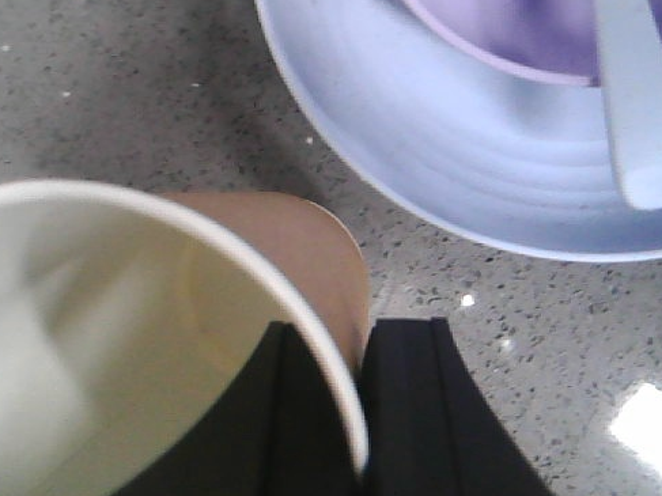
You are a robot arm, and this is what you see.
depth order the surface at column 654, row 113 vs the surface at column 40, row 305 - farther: the surface at column 654, row 113
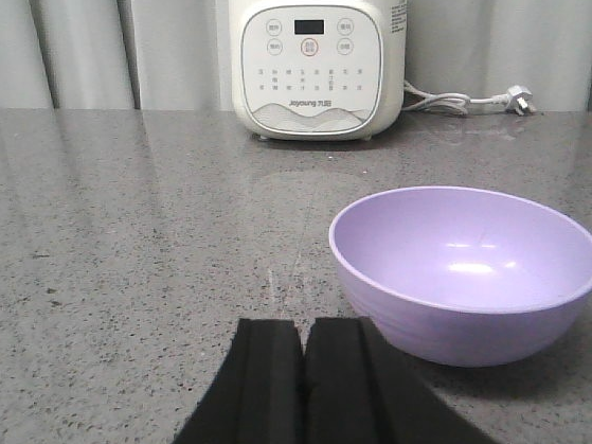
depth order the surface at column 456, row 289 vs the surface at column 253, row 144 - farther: the surface at column 253, row 144
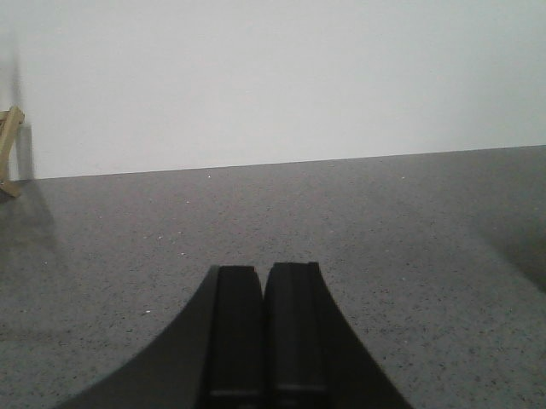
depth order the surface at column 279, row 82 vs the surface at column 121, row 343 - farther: the surface at column 279, row 82
